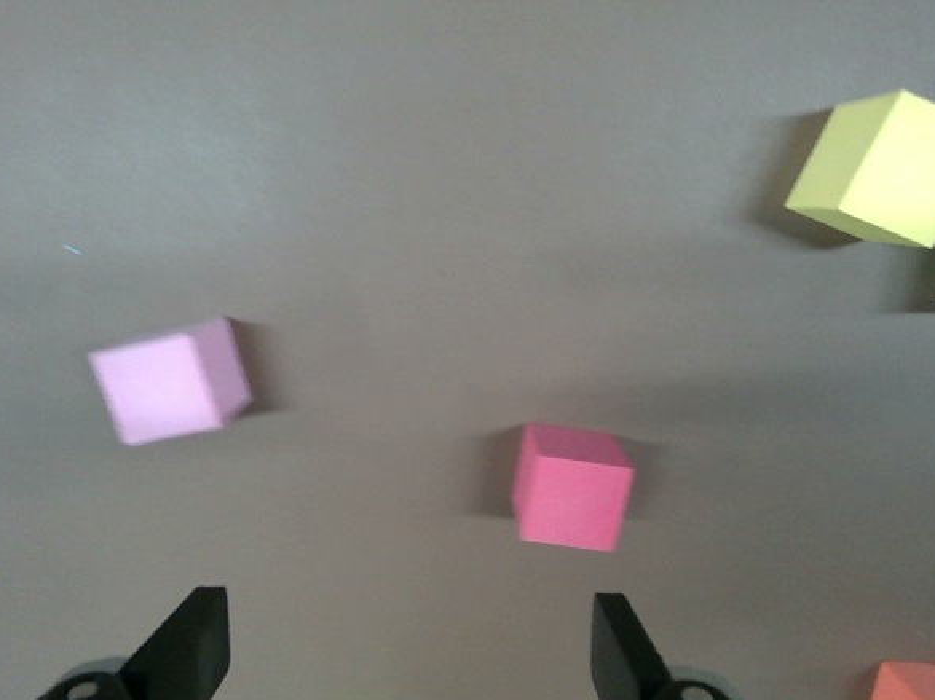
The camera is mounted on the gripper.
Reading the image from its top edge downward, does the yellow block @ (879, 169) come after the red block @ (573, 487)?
no
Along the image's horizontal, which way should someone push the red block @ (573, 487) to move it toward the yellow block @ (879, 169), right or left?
right
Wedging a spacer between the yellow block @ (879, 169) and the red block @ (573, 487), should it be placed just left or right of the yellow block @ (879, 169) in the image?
left
